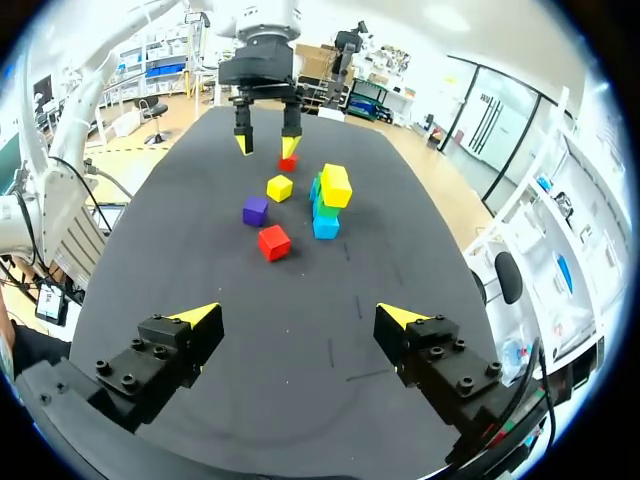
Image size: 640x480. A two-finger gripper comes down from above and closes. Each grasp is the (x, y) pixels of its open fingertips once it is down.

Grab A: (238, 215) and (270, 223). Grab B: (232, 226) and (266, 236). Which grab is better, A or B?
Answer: A

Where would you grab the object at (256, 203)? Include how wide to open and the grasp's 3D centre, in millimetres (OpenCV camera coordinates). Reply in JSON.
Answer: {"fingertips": [[239, 211], [272, 219]], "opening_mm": 53, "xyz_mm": [-77, -27, 313]}

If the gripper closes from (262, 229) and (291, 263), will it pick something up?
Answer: Yes

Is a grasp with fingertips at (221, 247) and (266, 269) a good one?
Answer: No

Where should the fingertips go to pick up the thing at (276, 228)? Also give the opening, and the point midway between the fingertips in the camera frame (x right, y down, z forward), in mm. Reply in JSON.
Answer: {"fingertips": [[248, 247], [298, 246]], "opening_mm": 68, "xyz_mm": [-45, 19, 282]}

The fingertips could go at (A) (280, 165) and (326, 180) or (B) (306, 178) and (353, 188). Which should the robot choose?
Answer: B

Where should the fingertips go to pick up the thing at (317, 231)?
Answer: [[305, 194], [353, 189]]

